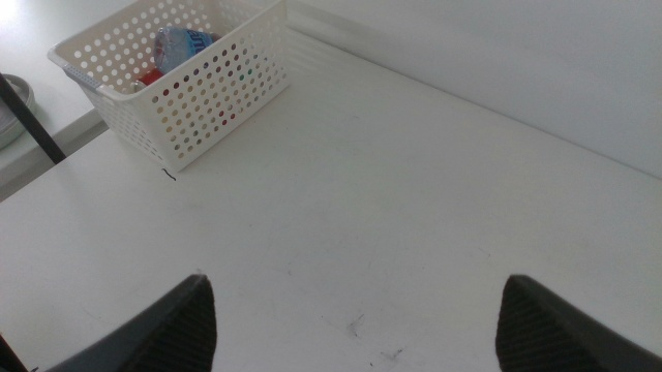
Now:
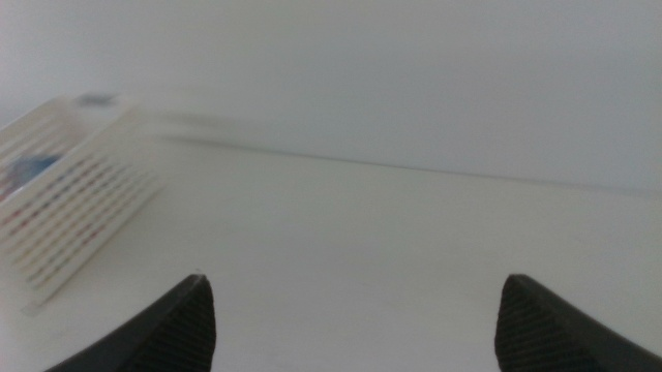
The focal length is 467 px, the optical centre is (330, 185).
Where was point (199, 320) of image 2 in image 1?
on the gripper
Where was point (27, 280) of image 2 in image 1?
[173, 147]
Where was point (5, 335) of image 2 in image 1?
[149, 191]
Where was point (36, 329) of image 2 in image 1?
[176, 193]
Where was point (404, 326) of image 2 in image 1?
hidden
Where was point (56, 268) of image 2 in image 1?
[196, 140]
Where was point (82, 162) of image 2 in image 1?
[236, 46]
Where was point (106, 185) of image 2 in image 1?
[250, 71]
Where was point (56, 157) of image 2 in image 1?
[203, 25]
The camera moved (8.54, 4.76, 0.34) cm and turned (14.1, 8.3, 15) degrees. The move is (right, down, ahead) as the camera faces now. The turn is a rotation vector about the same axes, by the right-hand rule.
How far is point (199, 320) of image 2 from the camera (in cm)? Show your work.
Match in image 1: it moves with the camera, so can't triangulate
Estimated depth ≈ 10.6 cm
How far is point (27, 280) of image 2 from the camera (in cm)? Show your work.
Match in image 1: (173, 147)
Lens distortion: small
With the camera's turn undone = (173, 147) rotated by (-14.1, -8.3, -15) degrees = (100, 318)
Shift in x = 100 - 27 = 73 px
Pixels from centre = 100 - 330 = -230 px
Depth = (focal length × move right - pixels from centre × move ahead) / shift = (467 × 8.54 - (-230) × 0.34) / 73 = (3988.18 - (-78.2)) / 73 = 4066.38 / 73 = 55.7 cm
